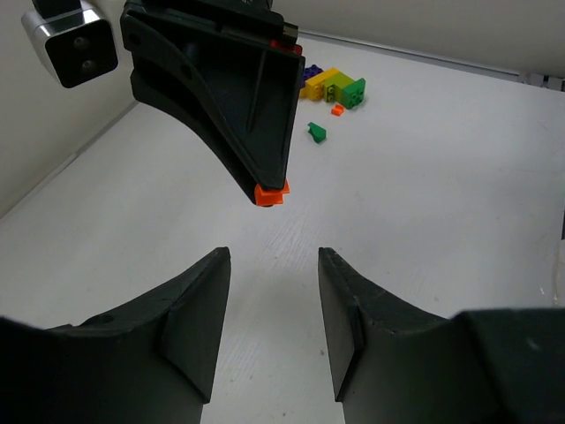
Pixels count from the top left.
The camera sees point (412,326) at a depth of 6.7 cm.
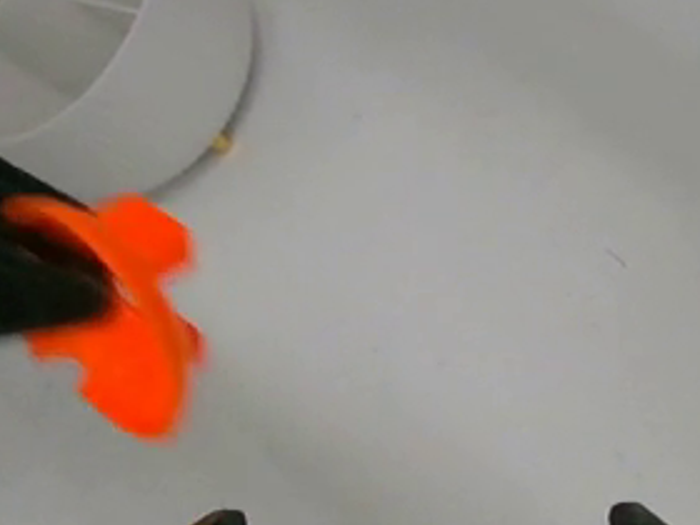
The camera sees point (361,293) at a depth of 45.6 cm.
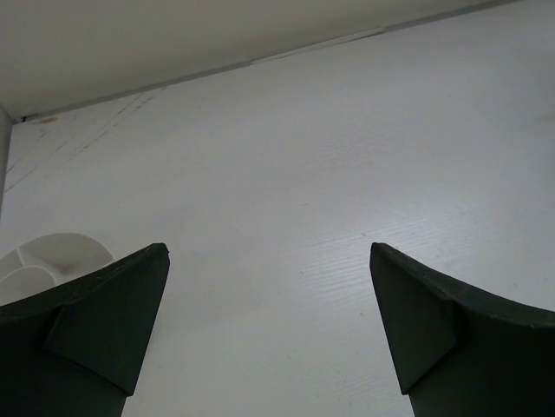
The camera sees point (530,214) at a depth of 40.4 cm.
